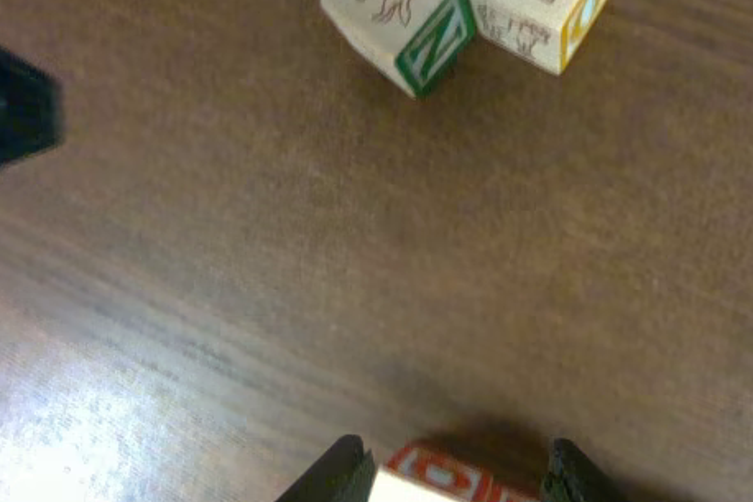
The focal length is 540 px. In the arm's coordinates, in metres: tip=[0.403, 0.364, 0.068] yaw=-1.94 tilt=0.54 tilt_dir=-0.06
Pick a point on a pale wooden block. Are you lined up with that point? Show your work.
Pale wooden block: pixel (535, 9)
Spot straight below the gripper: (495, 398)
Error right in the picture: about 0.013 m
Error up in the picture: about 0.108 m
Picture right, in the arm's axes = (cos(yaw), sin(yaw)) = (cos(-1.94), sin(-1.94)) = (-0.361, -0.933)
Picture up, in the arm's axes = (-sin(yaw), cos(yaw)) = (0.933, -0.361)
Move = error right * picture right + error up * picture up = 0.013 * (-0.361, -0.933) + 0.108 * (0.933, -0.361) = (0.096, -0.051) m
Target = tip + move = (0.403, 0.364) + (0.096, -0.051) = (0.499, 0.313) m
Distance to move = sqrt(0.096^2 + (-0.051)^2) = 0.109 m
Lined up (within 0.02 m)? 0.109 >= 0.02, so no
